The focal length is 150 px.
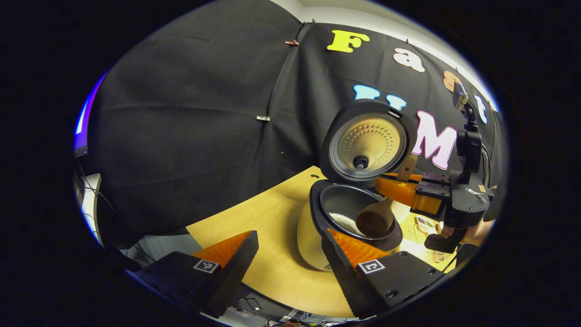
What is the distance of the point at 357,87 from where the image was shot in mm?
682

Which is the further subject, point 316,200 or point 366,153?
point 366,153

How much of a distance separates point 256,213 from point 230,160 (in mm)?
524

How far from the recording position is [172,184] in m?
0.524

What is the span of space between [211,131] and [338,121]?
608 mm

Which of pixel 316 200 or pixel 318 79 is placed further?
pixel 318 79

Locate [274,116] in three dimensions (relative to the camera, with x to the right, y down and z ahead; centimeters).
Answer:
(-11.7, -39.3, 92.5)

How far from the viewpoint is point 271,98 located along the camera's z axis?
0.882m

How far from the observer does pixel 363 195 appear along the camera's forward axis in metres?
0.362

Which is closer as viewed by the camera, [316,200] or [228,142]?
[316,200]

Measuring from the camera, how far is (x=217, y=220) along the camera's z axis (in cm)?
32.0

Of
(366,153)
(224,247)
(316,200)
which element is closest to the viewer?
(224,247)

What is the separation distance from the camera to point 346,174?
364 mm

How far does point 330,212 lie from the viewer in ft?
1.258

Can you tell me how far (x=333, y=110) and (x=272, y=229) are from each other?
0.785 metres

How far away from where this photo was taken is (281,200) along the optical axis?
1.617ft

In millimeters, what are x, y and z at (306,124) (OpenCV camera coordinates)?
(95, -305, 882)

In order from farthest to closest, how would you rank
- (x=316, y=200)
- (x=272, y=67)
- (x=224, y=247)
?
(x=272, y=67)
(x=316, y=200)
(x=224, y=247)

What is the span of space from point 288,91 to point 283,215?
0.875 meters

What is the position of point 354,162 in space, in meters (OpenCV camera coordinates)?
(0.164, -0.014, 0.354)

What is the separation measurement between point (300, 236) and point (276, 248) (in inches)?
3.06

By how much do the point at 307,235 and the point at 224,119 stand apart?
2.288ft

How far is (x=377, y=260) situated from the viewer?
0.064m
